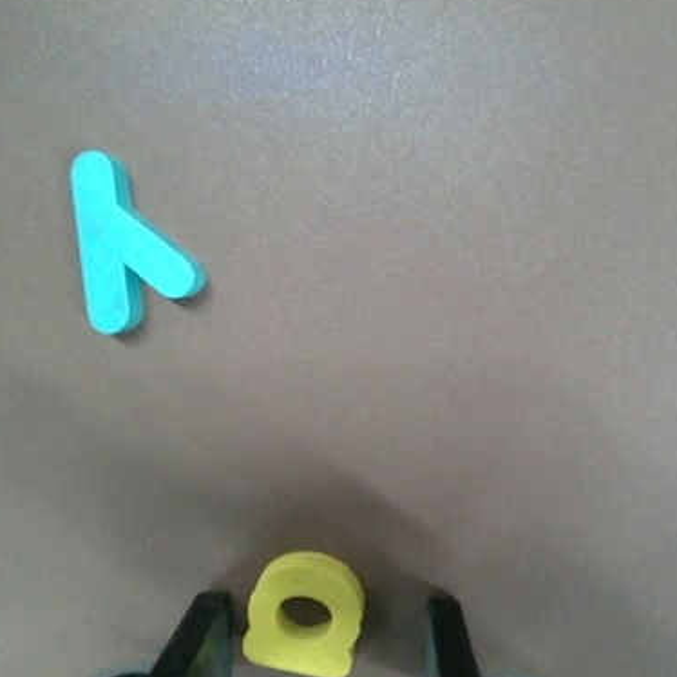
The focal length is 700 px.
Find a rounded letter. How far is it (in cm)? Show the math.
Location: (306, 618)
Opposite edges: (294, 674), (317, 551)
Apparent span = √((317 - 294)² + (674 - 551)²) = 125 px
Real span ≈ 2.7 cm
Distance from the camera = focal length × real span / apparent span = 700 × 2.7 / 125 = 15.1 cm
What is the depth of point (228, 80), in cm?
13.9
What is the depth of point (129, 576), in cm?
15.7
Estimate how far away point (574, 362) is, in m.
0.146
